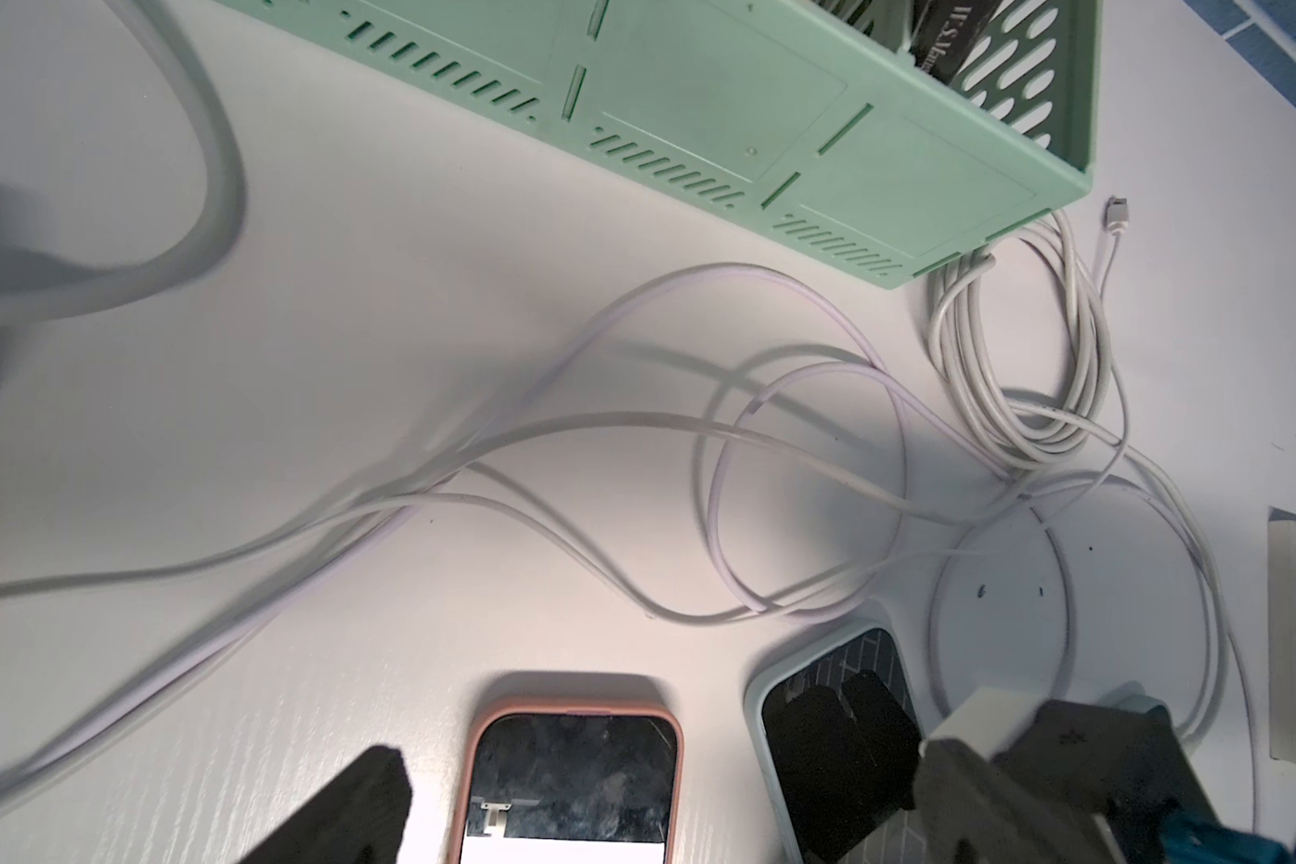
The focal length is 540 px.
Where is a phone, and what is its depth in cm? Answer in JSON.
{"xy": [564, 810], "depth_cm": 17.8}
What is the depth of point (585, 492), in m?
0.197
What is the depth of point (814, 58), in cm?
14.8
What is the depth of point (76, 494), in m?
0.145
